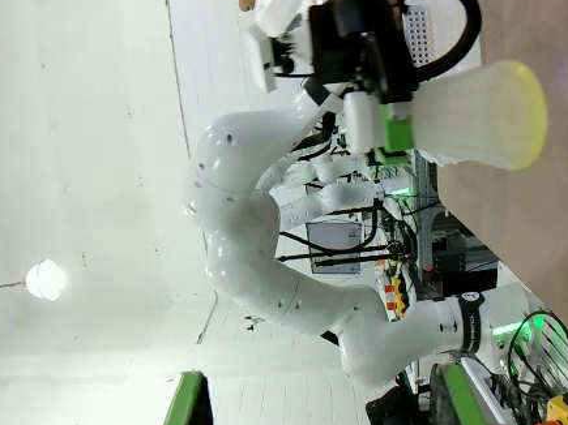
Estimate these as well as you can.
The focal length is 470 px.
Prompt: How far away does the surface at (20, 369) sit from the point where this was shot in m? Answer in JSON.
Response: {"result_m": 3.60}

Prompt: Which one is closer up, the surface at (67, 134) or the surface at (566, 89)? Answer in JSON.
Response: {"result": "surface at (566, 89)"}

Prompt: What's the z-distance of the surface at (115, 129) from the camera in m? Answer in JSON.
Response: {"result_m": 4.21}

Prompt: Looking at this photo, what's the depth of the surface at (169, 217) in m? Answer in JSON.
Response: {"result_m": 4.50}

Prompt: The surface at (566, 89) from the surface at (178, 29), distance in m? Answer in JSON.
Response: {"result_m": 4.13}

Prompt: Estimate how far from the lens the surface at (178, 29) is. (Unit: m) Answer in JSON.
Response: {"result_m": 4.05}

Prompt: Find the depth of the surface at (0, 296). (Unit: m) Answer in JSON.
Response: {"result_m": 4.17}

